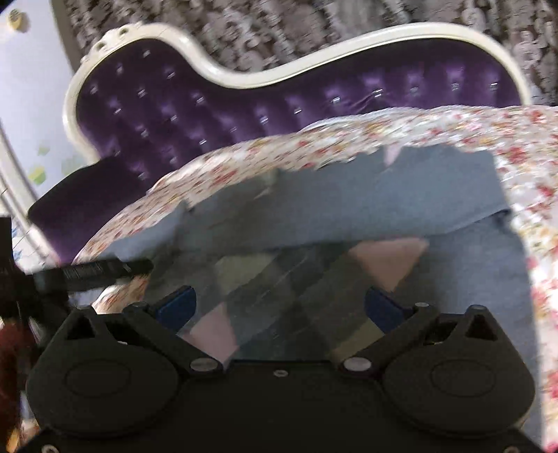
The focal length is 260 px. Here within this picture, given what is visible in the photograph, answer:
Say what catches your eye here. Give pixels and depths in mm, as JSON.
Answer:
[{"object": "purple tufted headboard", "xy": [243, 104], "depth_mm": 598}, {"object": "floral bed cover", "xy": [454, 132], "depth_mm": 329}]

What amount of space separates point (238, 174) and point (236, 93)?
279 millimetres

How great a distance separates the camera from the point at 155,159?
2.196 feet

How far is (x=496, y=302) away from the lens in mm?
128

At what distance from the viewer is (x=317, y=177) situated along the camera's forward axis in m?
0.341

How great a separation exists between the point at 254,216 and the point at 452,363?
28.4 cm

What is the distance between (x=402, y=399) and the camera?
1.63 inches

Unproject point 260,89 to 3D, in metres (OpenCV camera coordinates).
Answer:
(-0.053, -0.344, 0.574)

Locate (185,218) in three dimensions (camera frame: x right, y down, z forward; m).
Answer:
(-0.140, -0.016, 0.360)

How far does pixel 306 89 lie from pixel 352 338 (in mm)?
542

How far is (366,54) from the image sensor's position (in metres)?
0.441

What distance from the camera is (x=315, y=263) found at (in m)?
0.222

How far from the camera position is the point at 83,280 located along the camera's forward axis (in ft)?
0.543

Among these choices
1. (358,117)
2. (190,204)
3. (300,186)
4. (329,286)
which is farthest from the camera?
(358,117)

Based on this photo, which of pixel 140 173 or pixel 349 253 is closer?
pixel 349 253

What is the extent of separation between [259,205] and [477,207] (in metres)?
0.255

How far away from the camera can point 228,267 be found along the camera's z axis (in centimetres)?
25.9

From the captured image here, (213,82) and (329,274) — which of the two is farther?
(213,82)
